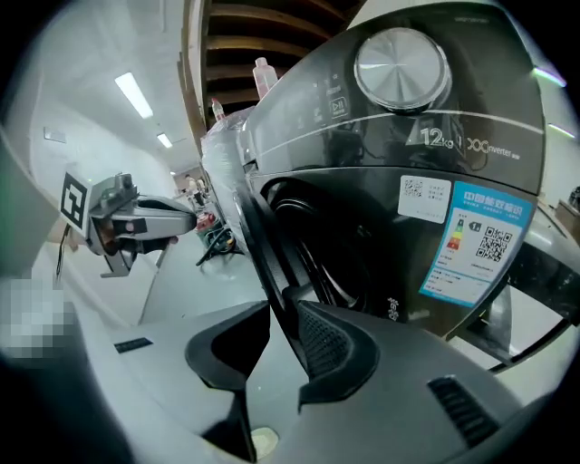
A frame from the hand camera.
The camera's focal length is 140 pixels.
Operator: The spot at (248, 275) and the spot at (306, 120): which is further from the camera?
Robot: the spot at (248, 275)
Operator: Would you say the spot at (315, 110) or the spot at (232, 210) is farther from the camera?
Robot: the spot at (232, 210)
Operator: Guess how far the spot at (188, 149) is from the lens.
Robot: 357.4 cm
